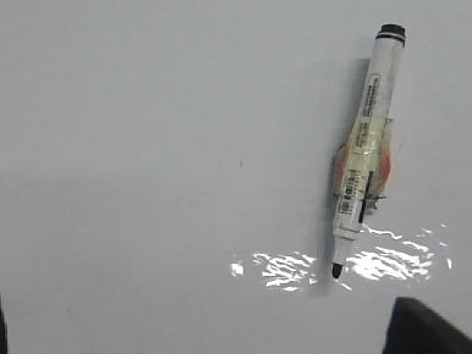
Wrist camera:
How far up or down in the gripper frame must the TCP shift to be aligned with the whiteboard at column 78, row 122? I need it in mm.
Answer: Down: 25 millimeters
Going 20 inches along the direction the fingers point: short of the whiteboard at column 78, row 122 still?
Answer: No
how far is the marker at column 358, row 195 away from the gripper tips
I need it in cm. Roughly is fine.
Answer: ~21 centimeters
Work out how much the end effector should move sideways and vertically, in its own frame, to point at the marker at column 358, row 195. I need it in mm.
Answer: Right: 86 millimeters, then down: 52 millimeters
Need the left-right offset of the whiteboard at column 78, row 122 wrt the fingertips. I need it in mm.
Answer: Left: 64 millimeters
